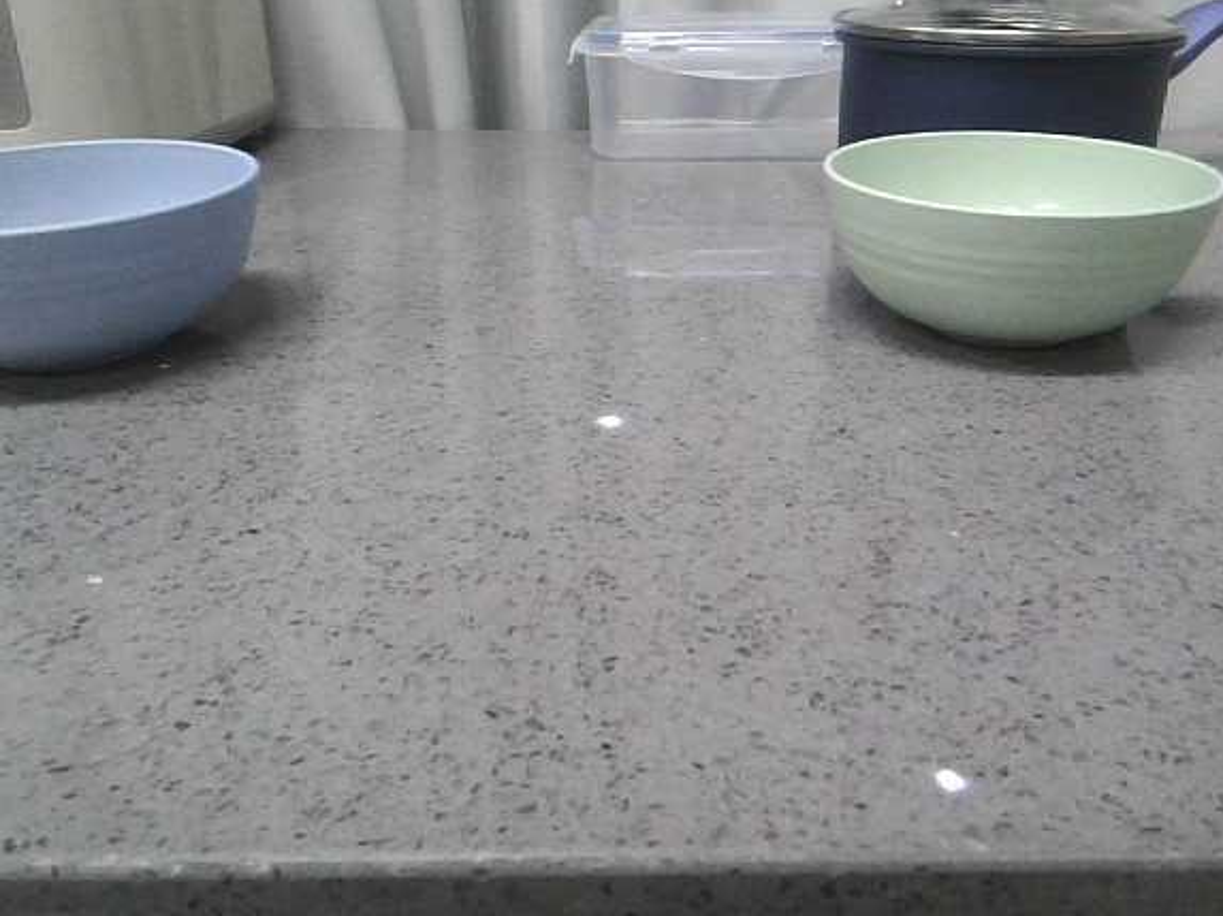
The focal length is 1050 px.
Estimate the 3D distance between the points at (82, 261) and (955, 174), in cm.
31.8
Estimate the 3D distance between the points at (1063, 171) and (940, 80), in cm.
8.8
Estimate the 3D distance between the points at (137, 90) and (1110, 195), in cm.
46.0
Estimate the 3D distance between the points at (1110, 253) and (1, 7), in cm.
48.6
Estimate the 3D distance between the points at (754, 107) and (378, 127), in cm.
27.8
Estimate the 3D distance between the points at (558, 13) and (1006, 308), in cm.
52.4
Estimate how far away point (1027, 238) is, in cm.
31.4
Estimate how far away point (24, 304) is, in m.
0.303
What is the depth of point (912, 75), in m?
0.489
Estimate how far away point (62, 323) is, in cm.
31.1
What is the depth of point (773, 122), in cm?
78.2
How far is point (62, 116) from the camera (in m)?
0.497
